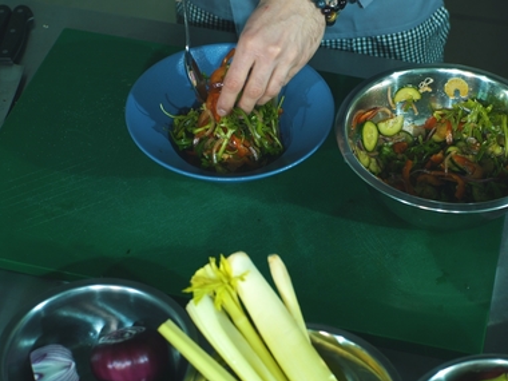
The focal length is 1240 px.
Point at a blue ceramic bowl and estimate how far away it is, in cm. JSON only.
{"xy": [179, 94], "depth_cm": 148.7}
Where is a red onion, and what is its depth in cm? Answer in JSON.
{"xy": [130, 358], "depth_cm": 117.5}
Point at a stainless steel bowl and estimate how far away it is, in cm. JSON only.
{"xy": [480, 88], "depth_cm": 143.5}
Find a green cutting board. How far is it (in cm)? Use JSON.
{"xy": [183, 222], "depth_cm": 137.4}
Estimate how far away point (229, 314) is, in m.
1.188
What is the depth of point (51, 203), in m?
1.386
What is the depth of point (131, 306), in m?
1.234
